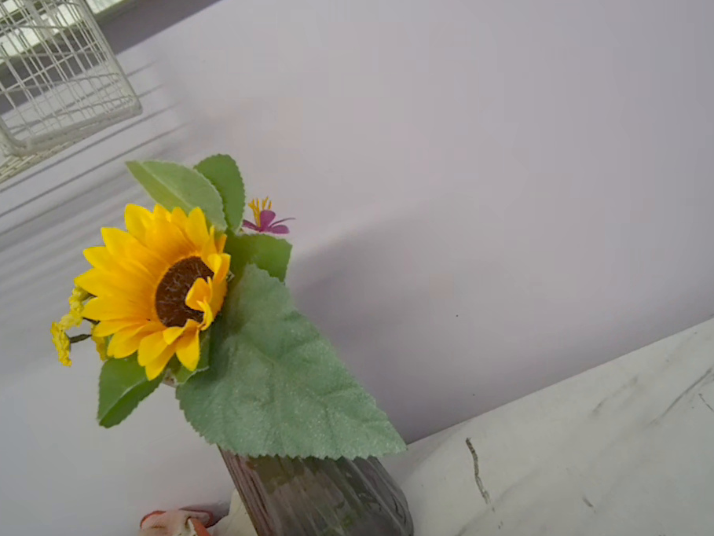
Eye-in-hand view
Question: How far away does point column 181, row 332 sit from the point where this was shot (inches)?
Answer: 8.9 in

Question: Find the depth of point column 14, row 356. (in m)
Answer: 0.459 m

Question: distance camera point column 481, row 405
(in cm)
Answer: 47.7 cm

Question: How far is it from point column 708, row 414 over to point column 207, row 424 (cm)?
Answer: 33.7 cm

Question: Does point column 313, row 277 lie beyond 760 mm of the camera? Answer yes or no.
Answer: No

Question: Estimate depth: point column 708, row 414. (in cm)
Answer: 35.0 cm

